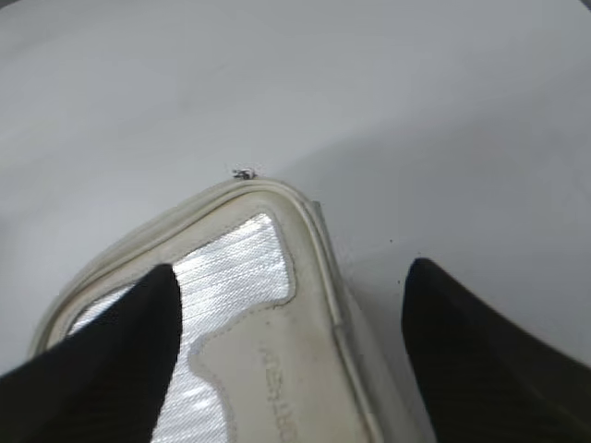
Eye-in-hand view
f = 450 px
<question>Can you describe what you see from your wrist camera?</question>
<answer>I see a beige item with raised edging, a pale ribbed panel and some lettering on it, resting on a plain light grey surface. My two dark gripper fingers reach in from the lower part of the view, one on each side of it.</answer>
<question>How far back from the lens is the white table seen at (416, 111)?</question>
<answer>Around 371 millimeters.</answer>
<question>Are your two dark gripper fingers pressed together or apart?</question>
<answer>They are apart, with a wide gap between them.</answer>
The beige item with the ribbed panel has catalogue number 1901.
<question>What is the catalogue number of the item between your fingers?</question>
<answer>Its catalogue number is 1901.</answer>
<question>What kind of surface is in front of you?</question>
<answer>A plain, smooth, pale grey surface</answer>
